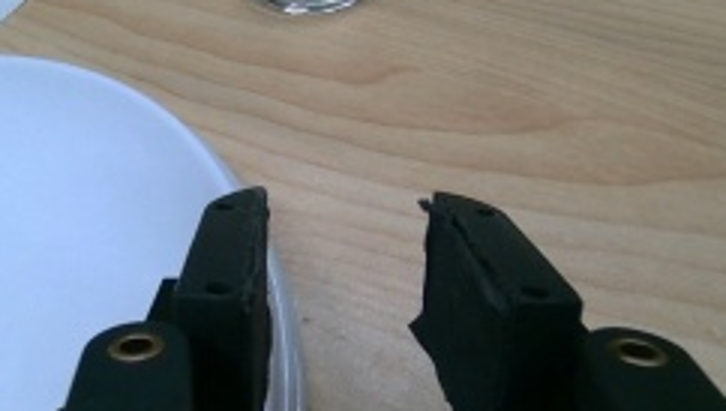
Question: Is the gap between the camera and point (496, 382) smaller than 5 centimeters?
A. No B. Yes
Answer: A. No

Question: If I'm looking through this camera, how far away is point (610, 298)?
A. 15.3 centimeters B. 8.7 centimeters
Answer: A. 15.3 centimeters

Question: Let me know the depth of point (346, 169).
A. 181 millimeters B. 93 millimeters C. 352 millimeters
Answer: A. 181 millimeters

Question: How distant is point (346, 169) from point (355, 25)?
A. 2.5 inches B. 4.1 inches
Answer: A. 2.5 inches

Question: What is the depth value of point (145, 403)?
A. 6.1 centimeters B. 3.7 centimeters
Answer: A. 6.1 centimeters

